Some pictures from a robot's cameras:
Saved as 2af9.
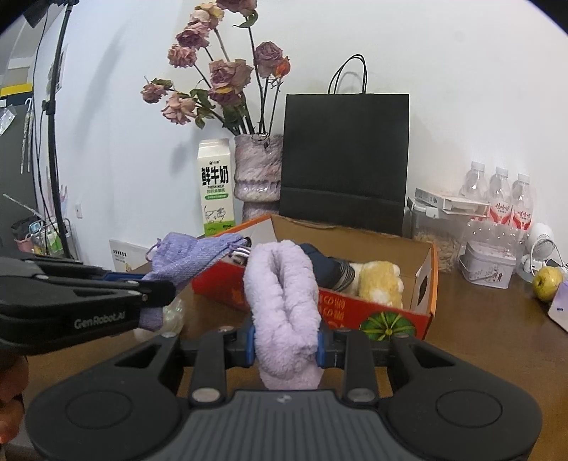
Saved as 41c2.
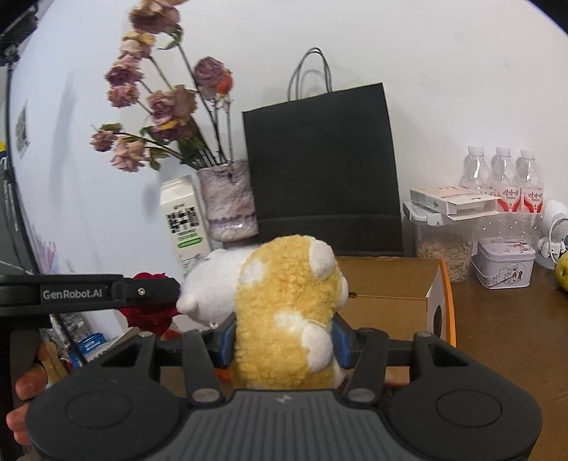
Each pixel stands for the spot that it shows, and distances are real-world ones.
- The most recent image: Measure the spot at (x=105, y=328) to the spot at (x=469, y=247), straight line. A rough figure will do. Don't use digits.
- One hundred sixty-four centimetres
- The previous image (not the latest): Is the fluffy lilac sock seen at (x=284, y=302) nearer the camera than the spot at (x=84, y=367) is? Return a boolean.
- True
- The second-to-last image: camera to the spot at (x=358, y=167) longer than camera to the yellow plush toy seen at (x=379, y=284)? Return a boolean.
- True
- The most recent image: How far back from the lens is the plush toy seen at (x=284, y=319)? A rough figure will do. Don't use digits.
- Eleven centimetres
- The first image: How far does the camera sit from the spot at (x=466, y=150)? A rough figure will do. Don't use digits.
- Forty-four centimetres
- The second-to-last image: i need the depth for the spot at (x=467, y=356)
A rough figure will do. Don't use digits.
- Twenty-four centimetres
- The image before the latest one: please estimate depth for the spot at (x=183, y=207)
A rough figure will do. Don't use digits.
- Eighty-one centimetres
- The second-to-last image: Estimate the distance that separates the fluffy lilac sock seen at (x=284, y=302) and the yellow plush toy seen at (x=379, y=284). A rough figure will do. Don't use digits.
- Twenty centimetres
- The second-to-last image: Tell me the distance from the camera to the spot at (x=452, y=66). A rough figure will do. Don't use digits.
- Thirty-seven centimetres
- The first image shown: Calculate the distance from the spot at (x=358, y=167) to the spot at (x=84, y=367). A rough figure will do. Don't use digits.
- Fifty-three centimetres
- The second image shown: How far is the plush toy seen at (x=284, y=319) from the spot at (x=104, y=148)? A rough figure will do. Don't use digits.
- Sixty centimetres
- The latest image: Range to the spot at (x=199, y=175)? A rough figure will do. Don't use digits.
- Forty-six centimetres
